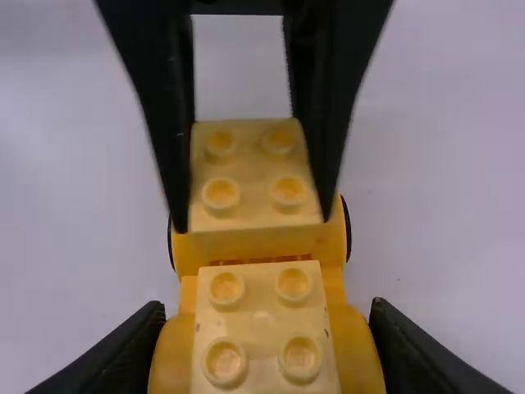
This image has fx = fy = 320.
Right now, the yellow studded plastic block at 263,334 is 24mm from the gripper tips.
